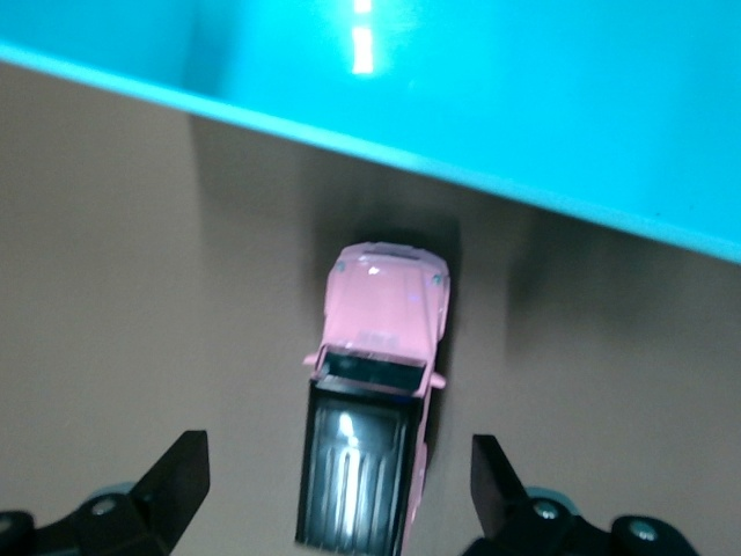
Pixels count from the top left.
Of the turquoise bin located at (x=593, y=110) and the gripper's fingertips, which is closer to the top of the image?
the turquoise bin located at (x=593, y=110)
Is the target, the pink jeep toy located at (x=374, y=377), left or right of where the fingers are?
right
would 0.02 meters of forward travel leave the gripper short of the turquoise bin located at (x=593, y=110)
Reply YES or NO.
YES
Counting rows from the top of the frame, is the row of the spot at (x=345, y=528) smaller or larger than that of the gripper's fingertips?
larger
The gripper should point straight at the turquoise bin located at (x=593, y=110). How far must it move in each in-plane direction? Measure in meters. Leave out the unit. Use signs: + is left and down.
-0.103, -0.127
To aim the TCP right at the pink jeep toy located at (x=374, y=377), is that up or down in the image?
up
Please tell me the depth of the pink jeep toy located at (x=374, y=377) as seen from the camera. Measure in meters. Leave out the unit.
0.172
